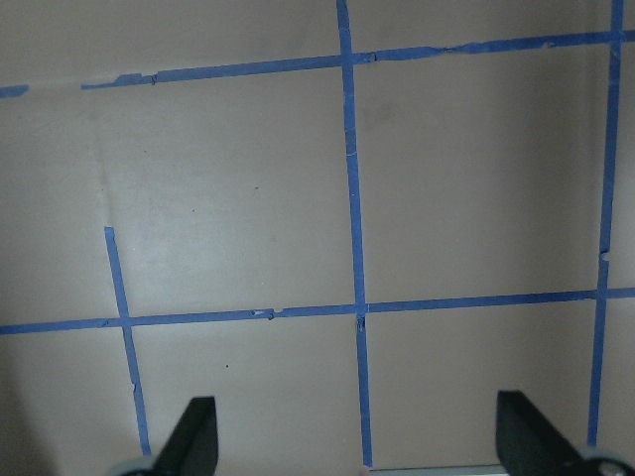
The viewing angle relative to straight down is 13°.
